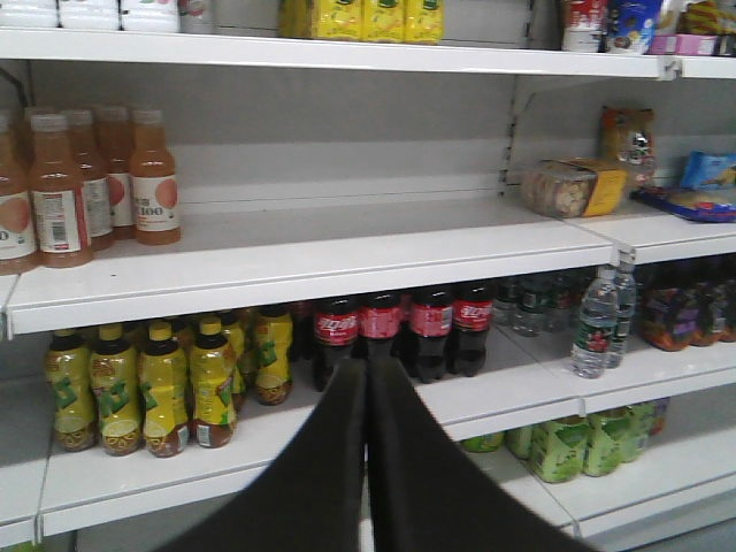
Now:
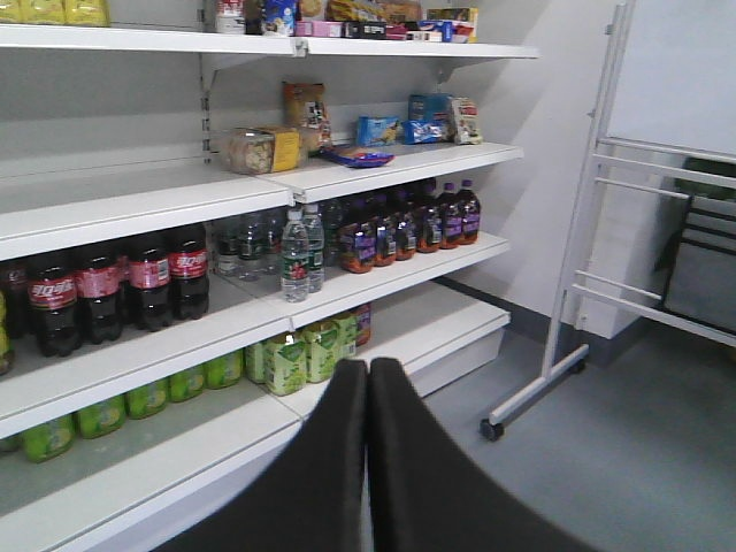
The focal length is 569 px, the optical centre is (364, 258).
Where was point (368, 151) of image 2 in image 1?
[714, 200]
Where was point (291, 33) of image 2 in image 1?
[646, 50]
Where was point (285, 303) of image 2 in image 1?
[573, 375]
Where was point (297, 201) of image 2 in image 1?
[622, 261]
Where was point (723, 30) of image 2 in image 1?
out of view
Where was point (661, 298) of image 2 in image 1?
out of view
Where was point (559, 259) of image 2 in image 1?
out of view
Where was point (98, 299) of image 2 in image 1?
[377, 340]
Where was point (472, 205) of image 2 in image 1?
out of view
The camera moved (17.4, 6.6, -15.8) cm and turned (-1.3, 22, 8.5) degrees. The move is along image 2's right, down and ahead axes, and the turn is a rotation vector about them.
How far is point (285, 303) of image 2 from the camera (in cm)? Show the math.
Same point in image 1: (573, 375)
Lens distortion: small
With the camera's turn undone = (573, 375) rotated by (1.3, -22, -8.5) degrees = (359, 340)
Parallax in x = 359 - 285 = 74 px
Pixels from centre = 359 - 364 = -5 px
Depth = (focal length * move right - pixels from centre * move ahead) / parallax = (569 * 17.4 - (-5) * (-15.8)) / 74 = (9900.6 - 79) / 74 = 9821.6 / 74 = 132.7 cm
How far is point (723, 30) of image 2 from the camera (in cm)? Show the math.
Same point in image 1: out of view, so can't triangulate
Depth by eye ≈ 121.5 cm
